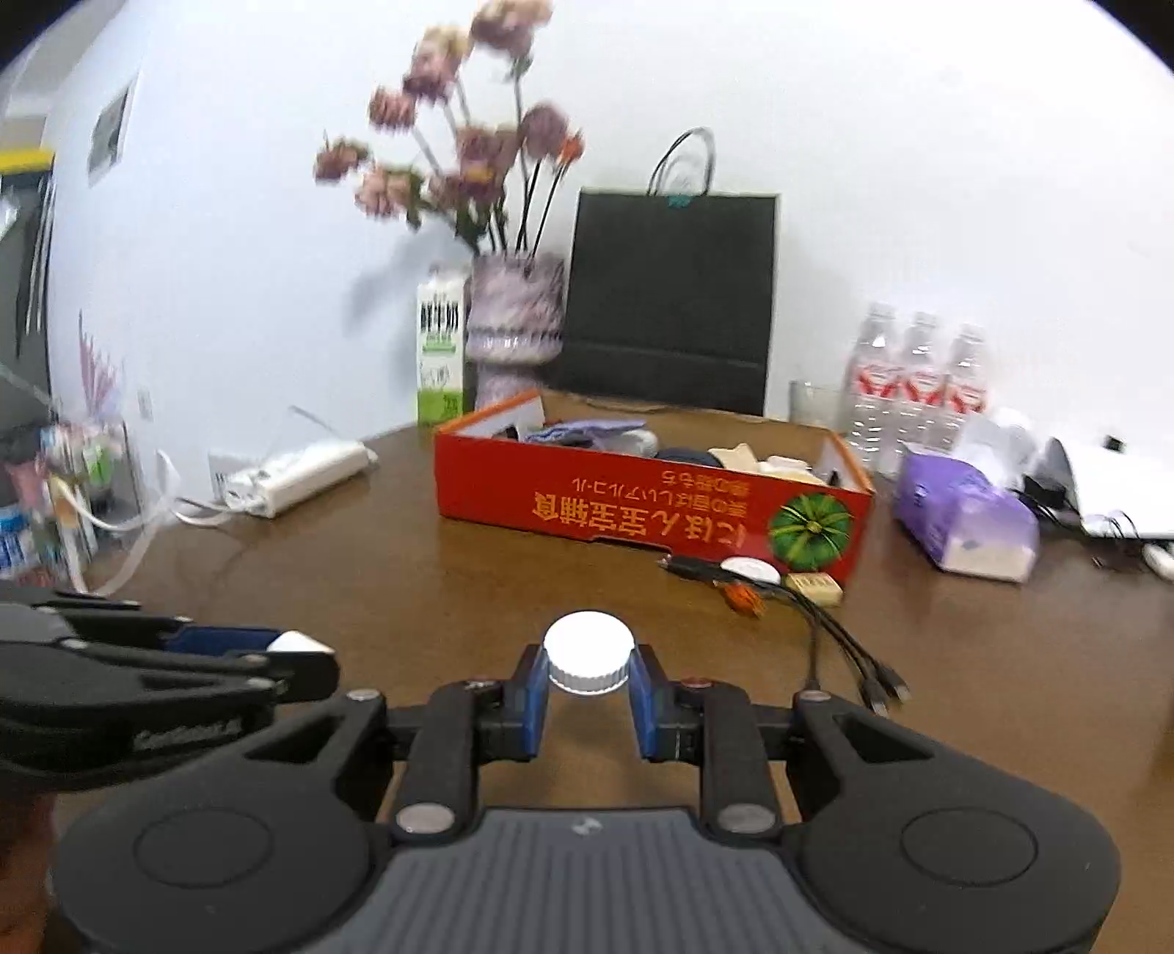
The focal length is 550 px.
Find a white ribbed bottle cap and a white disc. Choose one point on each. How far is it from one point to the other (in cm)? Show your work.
White ribbed bottle cap: pixel (590, 650), depth ≈ 14.1 cm
White disc: pixel (748, 568), depth ≈ 34.8 cm
Gap in the image plane ≈ 10.3 cm
Depth gap = 34.8 − 14.1 = 20.7 cm
Straight-line distance = √(gap in the image plane² + depth gap²) = √(10.3² + 20.7²) = 23.1 cm
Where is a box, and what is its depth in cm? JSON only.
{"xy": [644, 507], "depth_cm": 36.9}
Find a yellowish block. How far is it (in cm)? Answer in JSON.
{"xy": [812, 583], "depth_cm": 32.8}
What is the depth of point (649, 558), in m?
0.38
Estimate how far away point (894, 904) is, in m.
0.04
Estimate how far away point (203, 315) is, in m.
0.97
